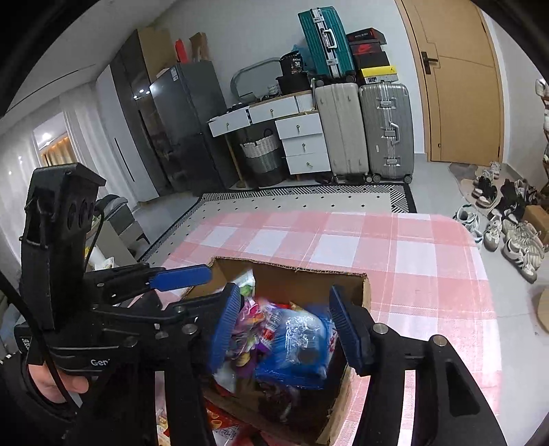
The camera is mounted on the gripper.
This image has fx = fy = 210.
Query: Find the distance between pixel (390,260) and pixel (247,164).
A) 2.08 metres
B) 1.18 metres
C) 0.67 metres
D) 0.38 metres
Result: A
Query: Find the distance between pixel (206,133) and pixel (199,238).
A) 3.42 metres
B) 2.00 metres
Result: B
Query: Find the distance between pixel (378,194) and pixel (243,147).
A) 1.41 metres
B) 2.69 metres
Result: A
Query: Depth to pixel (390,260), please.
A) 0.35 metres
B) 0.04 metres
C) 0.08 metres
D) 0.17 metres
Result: A
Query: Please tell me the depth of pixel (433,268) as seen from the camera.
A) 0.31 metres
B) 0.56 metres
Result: A
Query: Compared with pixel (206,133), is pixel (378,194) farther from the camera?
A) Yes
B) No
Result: B
